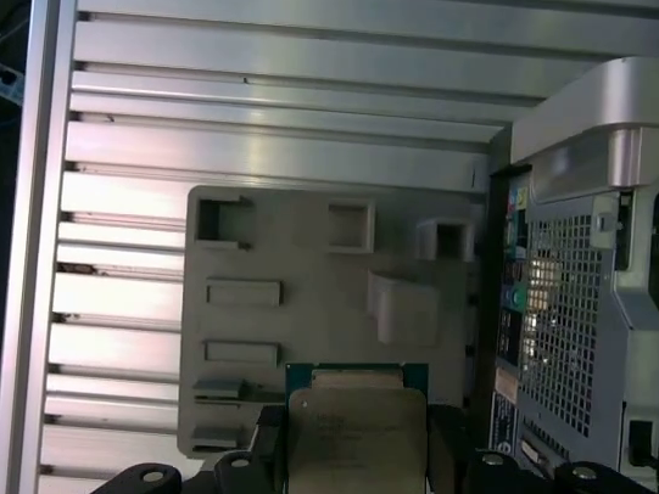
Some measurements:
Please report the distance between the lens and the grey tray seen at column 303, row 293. 14.5in
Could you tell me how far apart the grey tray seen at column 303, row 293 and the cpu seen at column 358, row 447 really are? 8.7in
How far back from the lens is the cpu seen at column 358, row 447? 5.9in
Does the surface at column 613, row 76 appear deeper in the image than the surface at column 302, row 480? yes
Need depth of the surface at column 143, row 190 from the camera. 14.7in
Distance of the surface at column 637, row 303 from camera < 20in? yes
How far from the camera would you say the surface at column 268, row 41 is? 14.7in
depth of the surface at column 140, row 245 14.7in
